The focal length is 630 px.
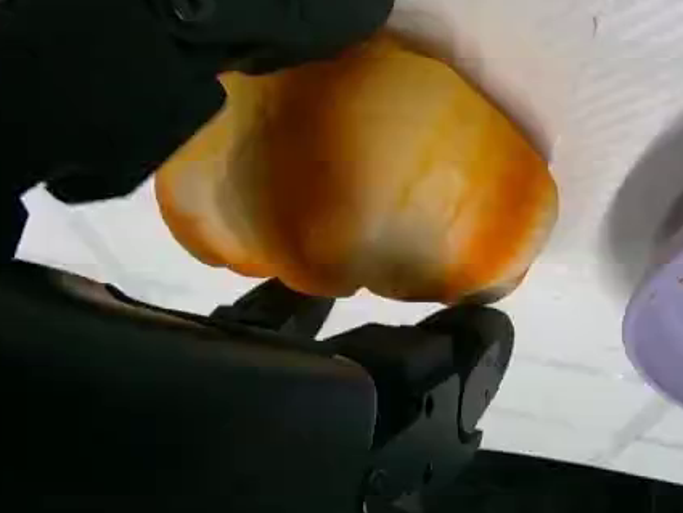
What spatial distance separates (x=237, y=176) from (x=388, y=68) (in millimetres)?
36

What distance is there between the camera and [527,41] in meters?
0.129

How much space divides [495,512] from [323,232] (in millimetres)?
691

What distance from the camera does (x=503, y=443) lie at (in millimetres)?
423

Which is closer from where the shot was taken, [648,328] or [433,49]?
[433,49]

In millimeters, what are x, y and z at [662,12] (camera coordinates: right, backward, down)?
(61, -113, -47)

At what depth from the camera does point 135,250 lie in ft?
0.948

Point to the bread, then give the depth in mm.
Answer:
[357,182], 115 mm

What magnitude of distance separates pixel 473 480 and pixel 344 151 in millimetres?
699

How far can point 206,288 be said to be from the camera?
307 mm

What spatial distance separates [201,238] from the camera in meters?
0.142

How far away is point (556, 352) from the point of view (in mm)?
268

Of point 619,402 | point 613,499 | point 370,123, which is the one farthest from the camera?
point 613,499

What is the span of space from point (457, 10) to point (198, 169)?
0.207 ft

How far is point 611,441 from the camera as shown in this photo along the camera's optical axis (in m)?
0.362

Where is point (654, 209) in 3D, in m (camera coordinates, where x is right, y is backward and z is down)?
(0.084, -0.163, -0.012)

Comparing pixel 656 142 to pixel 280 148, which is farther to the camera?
pixel 656 142

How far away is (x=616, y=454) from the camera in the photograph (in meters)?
0.382
